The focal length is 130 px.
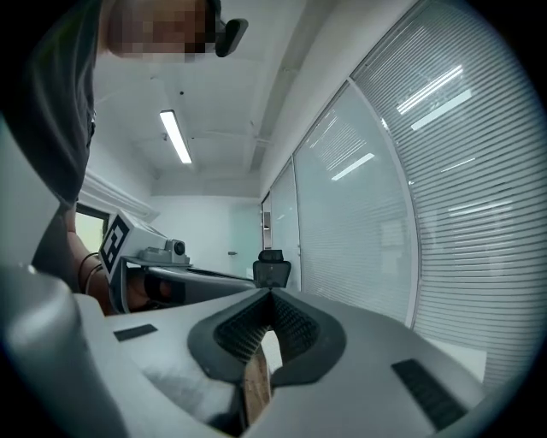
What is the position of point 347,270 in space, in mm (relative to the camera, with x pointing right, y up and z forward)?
(492, -319, 770)

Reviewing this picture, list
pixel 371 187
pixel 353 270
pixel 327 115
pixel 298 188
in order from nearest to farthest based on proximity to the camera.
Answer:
pixel 371 187, pixel 353 270, pixel 327 115, pixel 298 188

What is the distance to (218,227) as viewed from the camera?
306.7 centimetres

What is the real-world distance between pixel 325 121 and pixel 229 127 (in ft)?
6.710

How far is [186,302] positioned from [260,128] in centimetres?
280.0

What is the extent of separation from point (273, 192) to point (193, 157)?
7.280 ft

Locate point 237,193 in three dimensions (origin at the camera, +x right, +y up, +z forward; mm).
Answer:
(-982, 786, 3360)

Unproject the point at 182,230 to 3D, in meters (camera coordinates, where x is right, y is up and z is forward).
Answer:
(-2.243, -0.184, 2.802)

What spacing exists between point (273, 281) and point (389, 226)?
133.7 centimetres

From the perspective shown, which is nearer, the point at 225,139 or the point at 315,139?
the point at 315,139

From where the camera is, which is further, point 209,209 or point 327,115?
point 209,209

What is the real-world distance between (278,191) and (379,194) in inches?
66.70

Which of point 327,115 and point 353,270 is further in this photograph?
point 327,115

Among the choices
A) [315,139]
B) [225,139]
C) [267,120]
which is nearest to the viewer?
[315,139]

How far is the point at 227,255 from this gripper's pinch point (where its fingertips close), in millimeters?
3192

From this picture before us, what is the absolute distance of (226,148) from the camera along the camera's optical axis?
2.723 metres

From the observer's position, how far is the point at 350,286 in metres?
0.725

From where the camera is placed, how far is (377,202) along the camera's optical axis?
0.586 m

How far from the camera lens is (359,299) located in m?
0.644

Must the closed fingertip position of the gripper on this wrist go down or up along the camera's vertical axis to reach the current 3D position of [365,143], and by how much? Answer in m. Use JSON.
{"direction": "up", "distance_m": 0.537}

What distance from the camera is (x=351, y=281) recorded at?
2.381ft

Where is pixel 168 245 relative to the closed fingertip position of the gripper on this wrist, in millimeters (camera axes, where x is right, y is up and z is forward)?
(-130, 24, 35)

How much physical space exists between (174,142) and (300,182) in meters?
2.024

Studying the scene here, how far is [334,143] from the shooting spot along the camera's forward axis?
0.873 metres

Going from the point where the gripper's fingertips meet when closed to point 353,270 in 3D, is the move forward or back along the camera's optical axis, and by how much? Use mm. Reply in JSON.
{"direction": "forward", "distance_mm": 618}

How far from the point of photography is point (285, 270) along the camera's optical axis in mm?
1516

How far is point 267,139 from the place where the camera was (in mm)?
2381
